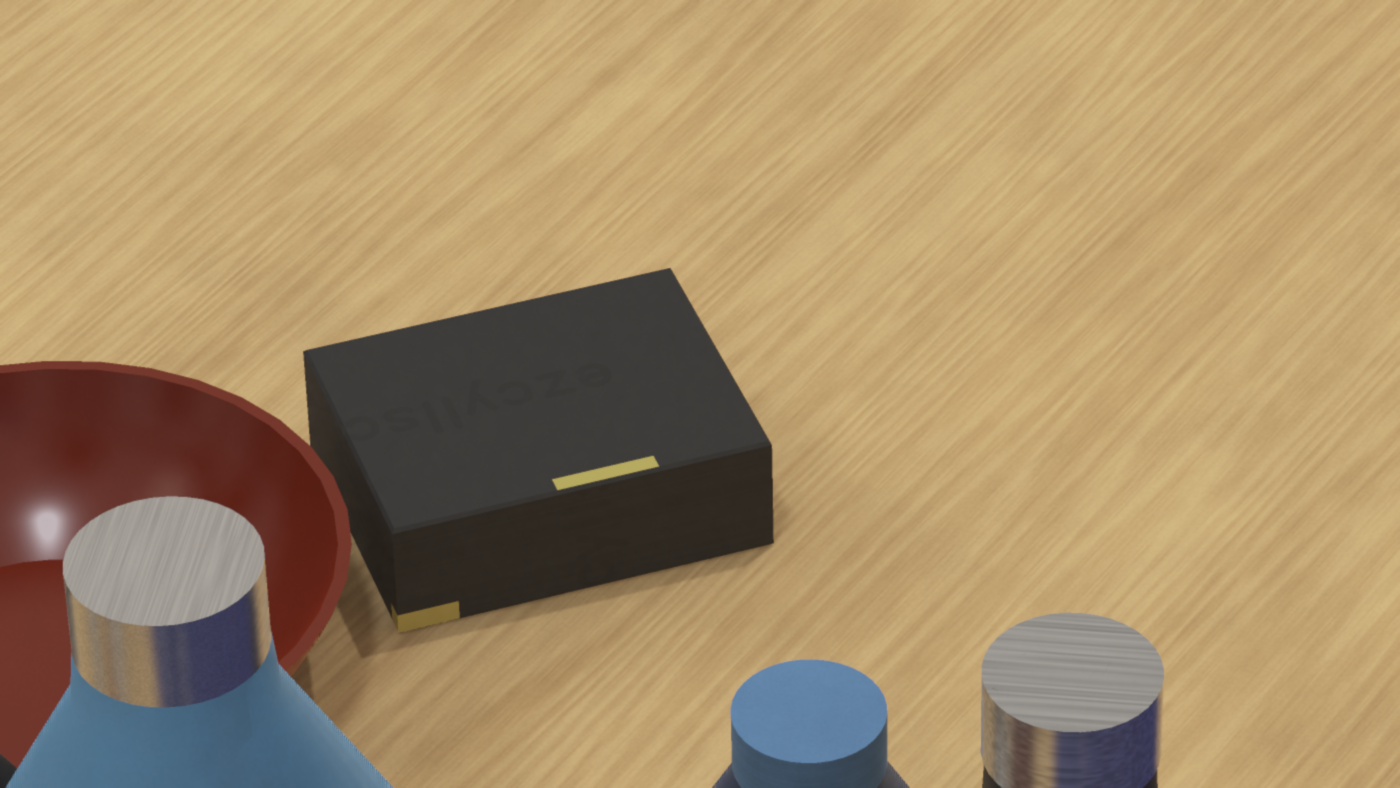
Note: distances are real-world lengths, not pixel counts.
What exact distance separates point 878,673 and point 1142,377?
0.400 ft

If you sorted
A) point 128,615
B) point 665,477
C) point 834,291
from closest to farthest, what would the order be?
1. point 128,615
2. point 665,477
3. point 834,291

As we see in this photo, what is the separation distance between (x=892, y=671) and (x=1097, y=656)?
0.351 meters

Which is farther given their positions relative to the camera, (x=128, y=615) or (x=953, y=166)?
(x=953, y=166)

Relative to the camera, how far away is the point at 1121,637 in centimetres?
103.4

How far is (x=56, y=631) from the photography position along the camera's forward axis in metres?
1.391

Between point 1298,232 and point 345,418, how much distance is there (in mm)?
248

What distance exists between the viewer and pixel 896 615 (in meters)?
1.396

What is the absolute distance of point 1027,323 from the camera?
1.478 meters

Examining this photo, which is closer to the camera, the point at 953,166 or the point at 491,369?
the point at 491,369

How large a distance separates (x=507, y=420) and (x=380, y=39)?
19.8 centimetres

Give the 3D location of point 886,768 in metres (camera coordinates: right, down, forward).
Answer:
(0.036, 0.072, 1.201)

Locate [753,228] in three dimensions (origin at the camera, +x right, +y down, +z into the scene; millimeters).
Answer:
(13, -40, 1509)

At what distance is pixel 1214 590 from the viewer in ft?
4.594

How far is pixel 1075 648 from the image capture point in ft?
3.387

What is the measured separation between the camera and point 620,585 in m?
1.406

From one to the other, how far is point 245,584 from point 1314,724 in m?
0.485

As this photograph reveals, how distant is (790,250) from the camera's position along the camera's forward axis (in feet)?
4.928

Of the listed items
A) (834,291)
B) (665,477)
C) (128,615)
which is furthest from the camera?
(834,291)

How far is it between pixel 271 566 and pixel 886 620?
0.137 meters

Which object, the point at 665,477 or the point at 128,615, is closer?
the point at 128,615

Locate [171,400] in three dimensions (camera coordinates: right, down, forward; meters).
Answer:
(-0.119, 0.001, 1.410)

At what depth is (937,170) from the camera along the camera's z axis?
1.526m
